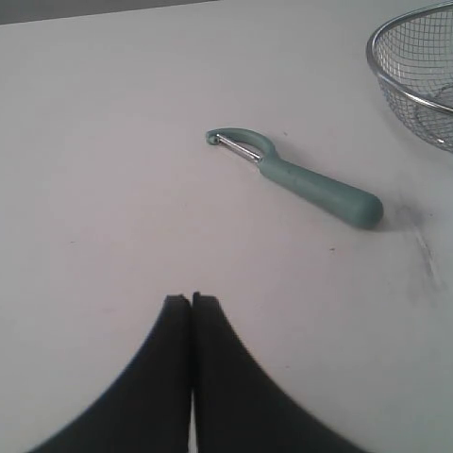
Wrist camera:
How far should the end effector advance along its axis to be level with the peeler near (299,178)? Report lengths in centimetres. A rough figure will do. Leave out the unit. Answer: 21
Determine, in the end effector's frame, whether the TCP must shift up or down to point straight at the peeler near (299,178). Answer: down
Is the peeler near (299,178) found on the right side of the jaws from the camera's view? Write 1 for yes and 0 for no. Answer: 1
